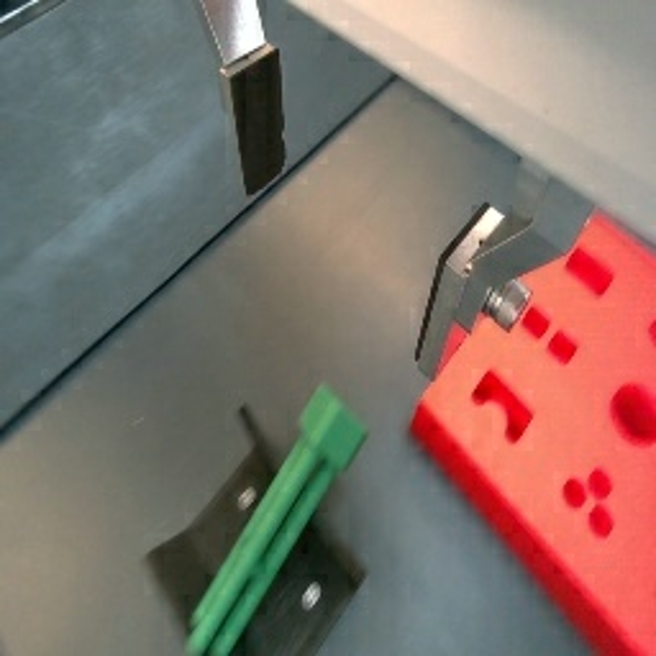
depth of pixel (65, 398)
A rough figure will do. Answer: 37 cm
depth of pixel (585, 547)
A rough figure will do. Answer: 27 cm
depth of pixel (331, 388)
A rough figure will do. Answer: 37 cm
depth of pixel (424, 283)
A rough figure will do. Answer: 41 cm
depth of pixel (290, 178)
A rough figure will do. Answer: 47 cm
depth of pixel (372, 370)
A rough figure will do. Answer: 38 cm
